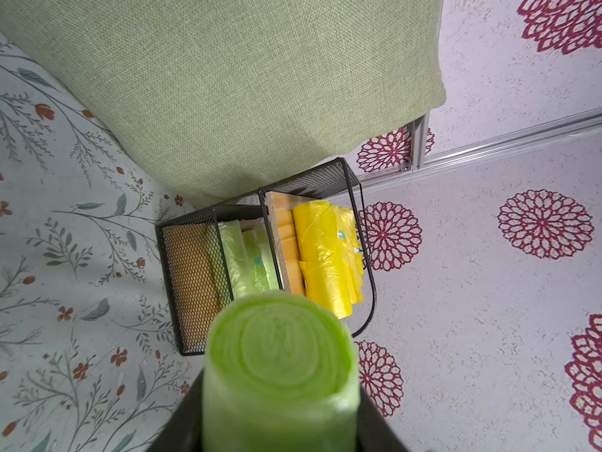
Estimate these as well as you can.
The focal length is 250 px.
Operator: What depth does the camera see the spot at pixel <575, 71> at? No need to be exact.
Robot: 57 cm
Operator: How much distance separates the camera from the spot at pixel <433, 268>? No need to be exact.
Robot: 72 cm
Operator: Depth of the spot at pixel <28, 139> from the viewer? No need to be exact.
Robot: 20 cm
Operator: What depth would a depth sensor at the camera report for the spot at pixel <218, 292>? No need to be exact.
Robot: 29 cm
Operator: What is the distance between the spot at pixel <218, 292> and the spot at pixel <168, 428>, measured point to point? No need to be exact.
Robot: 24 cm
Operator: How far is it from the spot at pixel <575, 71> over to the spot at pixel <433, 268>? No need to be exact.
Robot: 48 cm
Operator: What depth does the camera see the spot at pixel <168, 428> at? No need to be exact.
Robot: 6 cm
